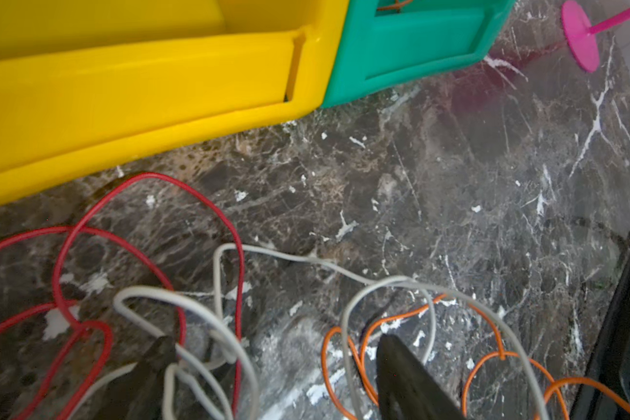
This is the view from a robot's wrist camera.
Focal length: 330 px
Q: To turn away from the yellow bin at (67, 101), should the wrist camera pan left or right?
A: right
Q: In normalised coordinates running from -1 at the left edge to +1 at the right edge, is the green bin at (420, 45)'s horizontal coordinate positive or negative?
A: positive
